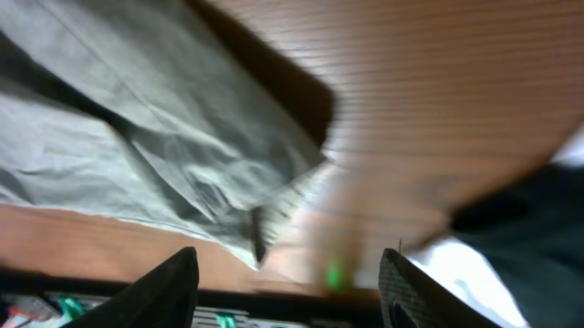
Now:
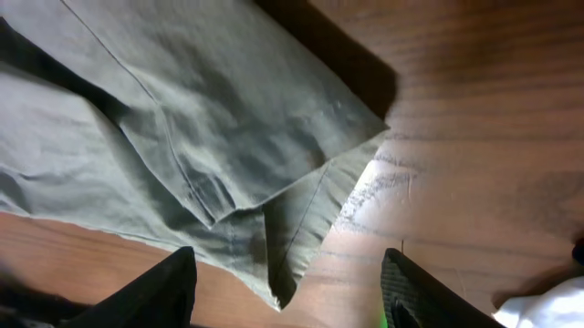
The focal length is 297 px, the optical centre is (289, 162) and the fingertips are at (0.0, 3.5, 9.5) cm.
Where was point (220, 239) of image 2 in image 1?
[218, 225]
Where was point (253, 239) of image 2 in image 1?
[243, 223]
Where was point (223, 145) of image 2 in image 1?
[222, 167]
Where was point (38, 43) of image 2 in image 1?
[60, 75]
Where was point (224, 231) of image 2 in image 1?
[221, 219]
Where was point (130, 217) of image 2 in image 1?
[129, 204]
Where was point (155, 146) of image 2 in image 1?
[163, 162]
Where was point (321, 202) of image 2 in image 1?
[287, 191]
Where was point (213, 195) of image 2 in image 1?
[214, 198]
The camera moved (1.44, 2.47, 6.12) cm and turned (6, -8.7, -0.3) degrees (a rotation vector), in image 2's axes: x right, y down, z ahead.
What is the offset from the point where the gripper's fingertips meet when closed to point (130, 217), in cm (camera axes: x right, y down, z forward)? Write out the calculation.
In image 1: (129, 204)
Lens distortion: small
Without the rotation = (129, 204) rotated by (-6, 8.7, 0.3) degrees = (180, 232)
Shift in x = 180 - 130 = 50 px
Pixels from centre = 180 - 289 = -109 px
Depth = (focal length * move right - pixels from centre * move ahead) / shift = (297 * 1.44 - (-109) * 6.12) / 50 = (427.68 - (-667.08)) / 50 = 1094.76 / 50 = 21.9 cm
Right of the camera = (x - centre x) * depth / focal length = (130 - 289) * 21.9 / 297 = -11.7 cm
Down from the camera = (y - centre y) * depth / focal length = (217 - 162) * 21.9 / 297 = 4.1 cm
Offset = (right, down, depth) - fingertips = (-11.7, 4.1, 21.9) - (0.0, 3.5, 9.5) = (-11.7, 0.6, 12.4) cm
Between the fingers? no
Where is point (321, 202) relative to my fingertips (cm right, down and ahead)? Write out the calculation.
In image 1: (287, 191)
Lens distortion: small, but there's too little parallax to triangulate reliably
Depth: about 16.4 cm
Right of the camera = (x - centre x) * depth / focal length = (321 - 289) * 16.4 / 297 = 1.8 cm
Down from the camera = (y - centre y) * depth / focal length = (202 - 162) * 16.4 / 297 = 2.2 cm
Offset = (right, down, depth) - fingertips = (1.8, 2.2, 16.4) - (0.0, 3.5, 9.5) = (1.8, -1.3, 6.9) cm
Between the fingers? no
